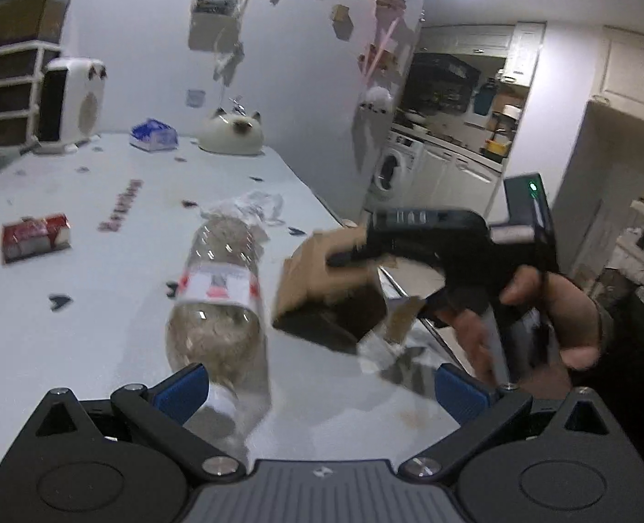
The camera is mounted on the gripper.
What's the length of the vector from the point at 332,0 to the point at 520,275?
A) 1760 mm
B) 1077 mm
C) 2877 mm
B) 1077 mm
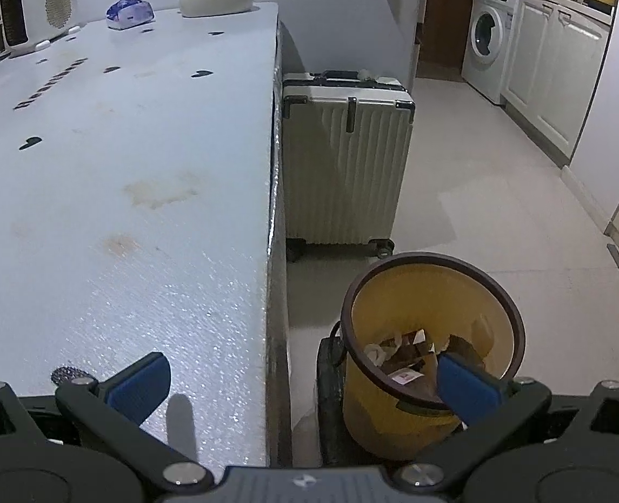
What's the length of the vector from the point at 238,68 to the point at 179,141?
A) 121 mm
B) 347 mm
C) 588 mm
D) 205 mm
D) 205 mm
